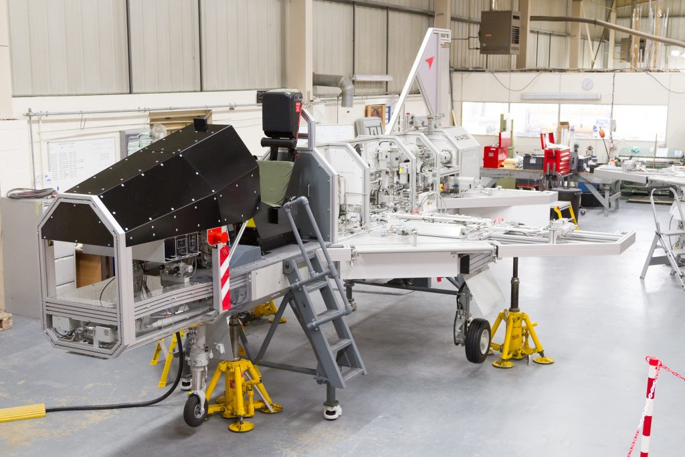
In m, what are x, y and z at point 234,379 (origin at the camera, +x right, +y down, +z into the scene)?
(-0.75, 1.04, 5.21)

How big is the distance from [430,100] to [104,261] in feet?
13.5

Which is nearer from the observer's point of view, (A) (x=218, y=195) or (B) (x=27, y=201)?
(A) (x=218, y=195)

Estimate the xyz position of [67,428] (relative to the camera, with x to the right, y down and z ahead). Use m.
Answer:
(-1.87, 1.36, 5.15)

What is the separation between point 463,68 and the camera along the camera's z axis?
17.7 m

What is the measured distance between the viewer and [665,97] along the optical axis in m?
14.4

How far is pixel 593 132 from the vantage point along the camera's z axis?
15.4 m

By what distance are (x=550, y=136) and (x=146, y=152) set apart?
1062 centimetres

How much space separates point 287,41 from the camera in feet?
41.3

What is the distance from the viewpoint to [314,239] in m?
5.87

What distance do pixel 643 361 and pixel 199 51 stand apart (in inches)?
289

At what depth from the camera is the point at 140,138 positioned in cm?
923

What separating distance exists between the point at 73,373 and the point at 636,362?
4.64 m

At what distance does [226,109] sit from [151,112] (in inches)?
64.7

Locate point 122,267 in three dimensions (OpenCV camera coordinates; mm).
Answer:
(-1132, 203, 3875)

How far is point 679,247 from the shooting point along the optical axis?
9383 millimetres

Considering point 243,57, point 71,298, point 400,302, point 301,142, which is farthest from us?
point 243,57

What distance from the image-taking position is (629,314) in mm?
7594

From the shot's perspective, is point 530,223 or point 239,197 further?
point 530,223

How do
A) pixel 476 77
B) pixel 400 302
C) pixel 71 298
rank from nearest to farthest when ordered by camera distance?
pixel 71 298, pixel 400 302, pixel 476 77

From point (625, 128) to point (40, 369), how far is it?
41.3 ft

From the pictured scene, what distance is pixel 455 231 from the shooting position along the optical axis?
6.01 metres

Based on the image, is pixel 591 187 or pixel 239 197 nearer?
pixel 239 197
